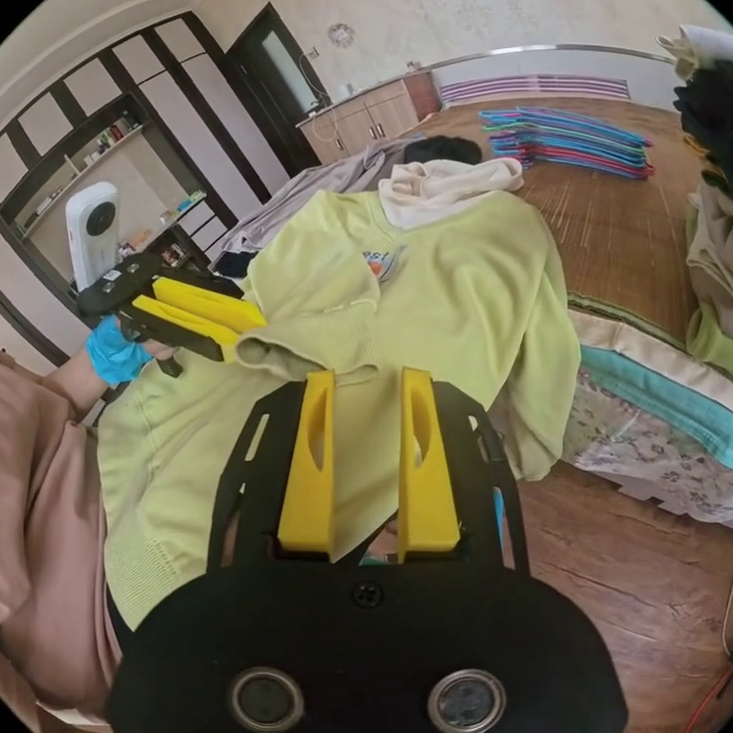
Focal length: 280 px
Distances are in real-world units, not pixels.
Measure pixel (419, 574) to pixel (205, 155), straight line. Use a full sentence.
The vector from pixel (419, 574) to pixel (205, 155) has a length of 4.076m.
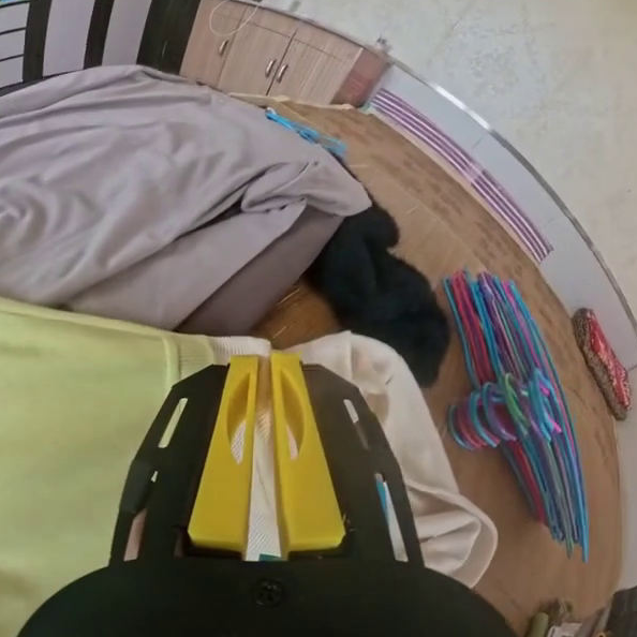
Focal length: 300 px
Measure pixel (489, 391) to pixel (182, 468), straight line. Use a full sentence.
The vector from pixel (489, 391) to pixel (182, 468) has a length of 0.396m.
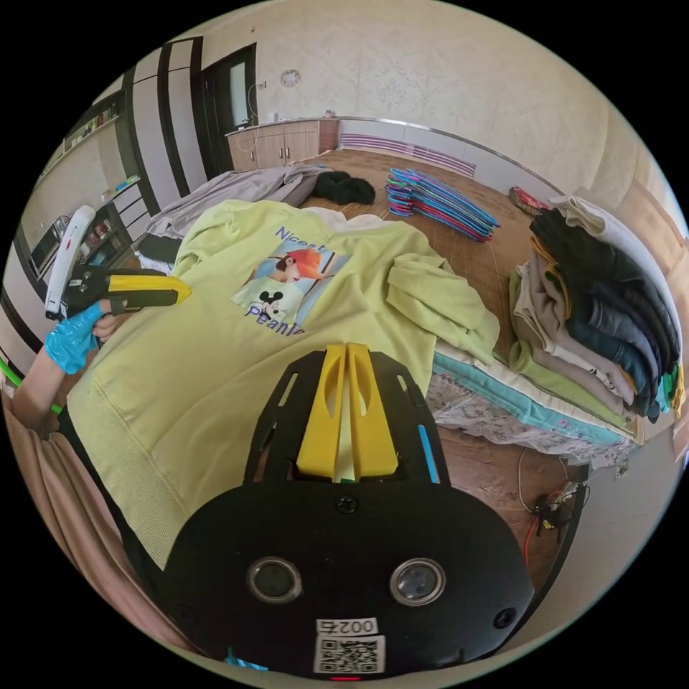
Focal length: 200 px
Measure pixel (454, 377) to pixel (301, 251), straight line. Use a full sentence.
The vector from pixel (454, 377) to pixel (301, 251) has a length of 0.394m.
